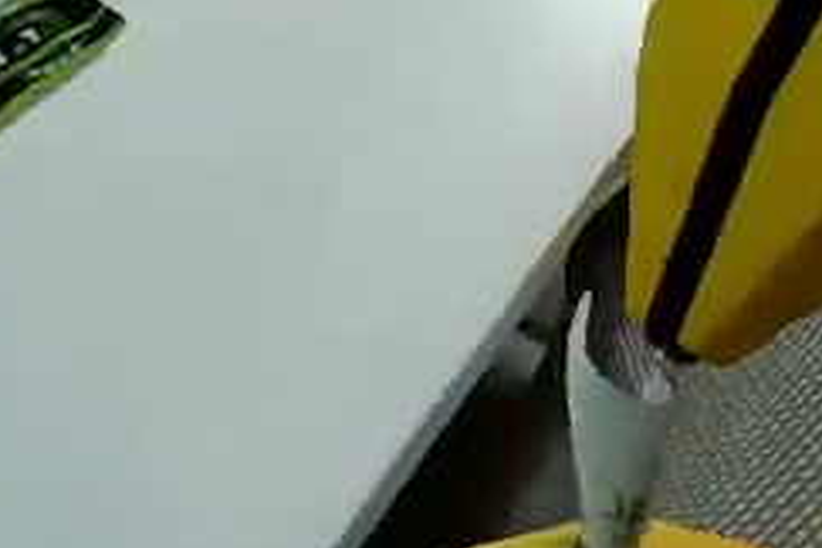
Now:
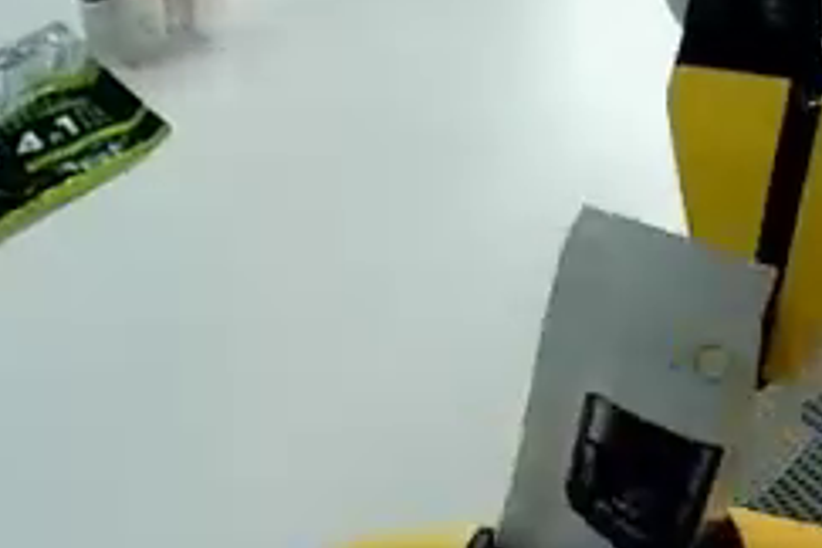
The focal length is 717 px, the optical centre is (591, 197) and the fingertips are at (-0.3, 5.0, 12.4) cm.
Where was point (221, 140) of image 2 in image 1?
[181, 26]
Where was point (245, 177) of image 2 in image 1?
[208, 59]
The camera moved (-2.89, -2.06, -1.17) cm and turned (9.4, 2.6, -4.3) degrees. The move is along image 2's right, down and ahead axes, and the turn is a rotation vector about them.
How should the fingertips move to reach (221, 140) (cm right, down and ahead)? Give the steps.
Same point in image 1: (181, 26)
Lens distortion: too large to triangulate
Estimated depth ≈ 29.7 cm
Right of the camera ≈ -17.0 cm
Down from the camera ≈ -2.6 cm
From the fingertips = (right, down, depth) − fingertips = (-17.0, -2.6, 29.7) − (-0.3, 5.0, 12.4) = (-16.7, -7.6, 17.3) cm
Between the fingers? no
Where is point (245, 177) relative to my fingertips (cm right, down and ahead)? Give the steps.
Same point in image 1: (208, 59)
Lens distortion: too large to triangulate
Estimated depth ≈ 28.4 cm
Right of the camera ≈ -15.0 cm
Down from the camera ≈ -0.9 cm
From the fingertips = (right, down, depth) − fingertips = (-15.0, -0.9, 28.4) − (-0.3, 5.0, 12.4) = (-14.7, -5.9, 16.0) cm
Between the fingers? no
